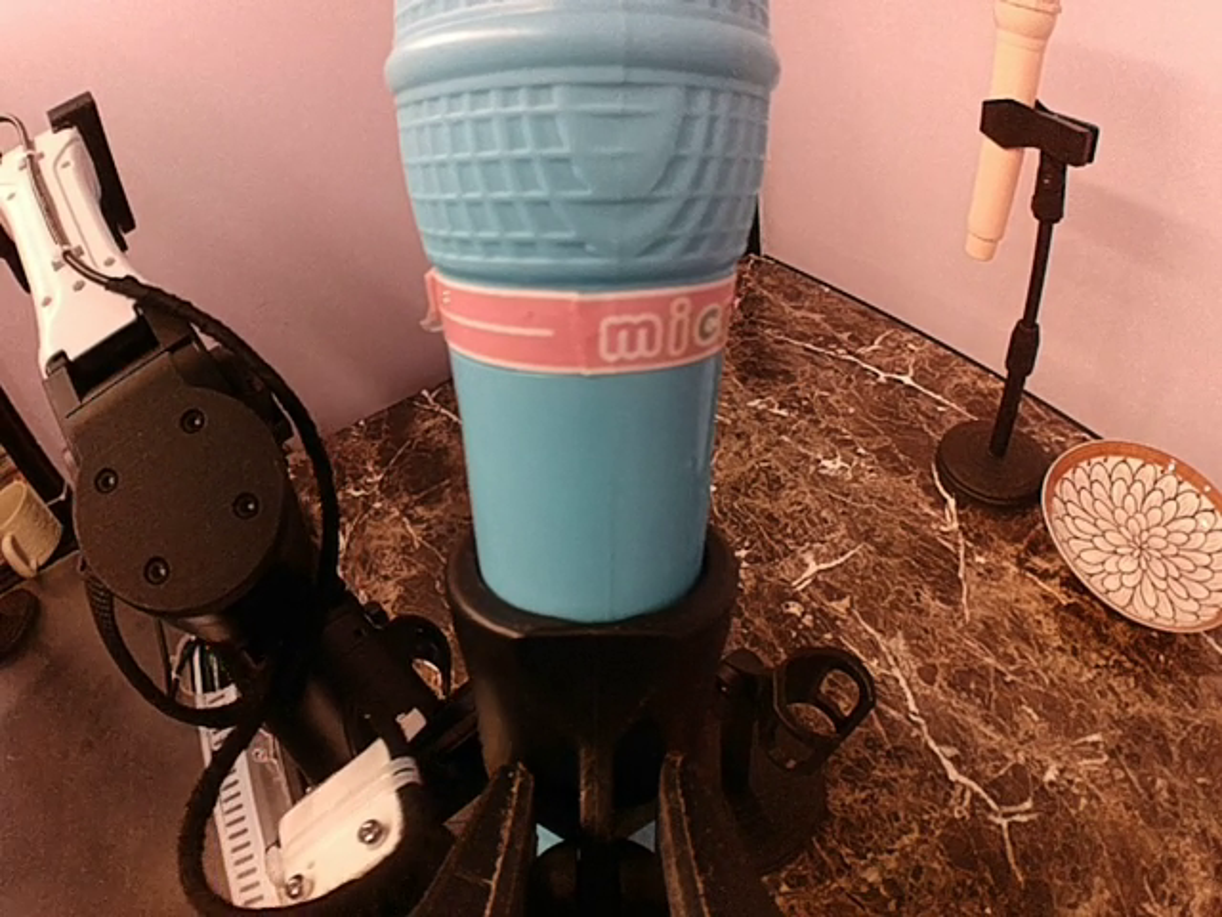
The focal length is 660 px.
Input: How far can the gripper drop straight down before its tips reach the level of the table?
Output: 30.0 centimetres
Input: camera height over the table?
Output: 39.9 centimetres
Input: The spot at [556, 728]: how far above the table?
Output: 31.4 centimetres
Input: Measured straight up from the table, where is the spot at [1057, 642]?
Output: 0.0 centimetres
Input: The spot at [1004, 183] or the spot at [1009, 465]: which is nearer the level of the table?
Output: the spot at [1009, 465]
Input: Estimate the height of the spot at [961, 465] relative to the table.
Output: 1.6 centimetres
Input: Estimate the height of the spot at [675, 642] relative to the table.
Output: 32.5 centimetres
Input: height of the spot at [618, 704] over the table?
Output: 31.8 centimetres
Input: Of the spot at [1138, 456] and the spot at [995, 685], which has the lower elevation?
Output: the spot at [995, 685]
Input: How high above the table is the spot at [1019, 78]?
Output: 33.7 centimetres
